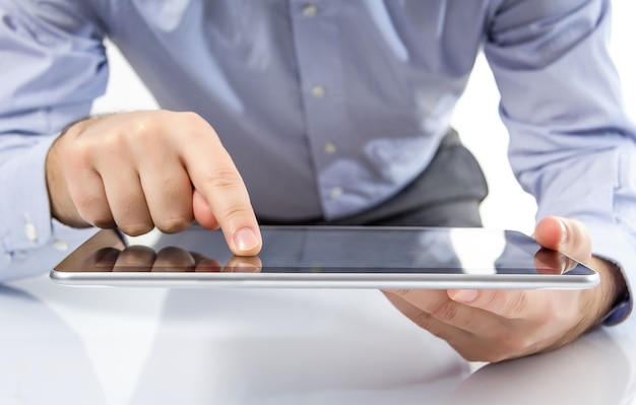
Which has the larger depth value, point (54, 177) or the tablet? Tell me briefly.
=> Of the pair point (54, 177) and the tablet, the one farther out is point (54, 177).
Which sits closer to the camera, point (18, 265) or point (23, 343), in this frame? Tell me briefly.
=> Out of point (18, 265) and point (23, 343), closest to the camera is point (23, 343).
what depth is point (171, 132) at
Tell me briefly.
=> The range from the camera to point (171, 132) is 52.7 centimeters.
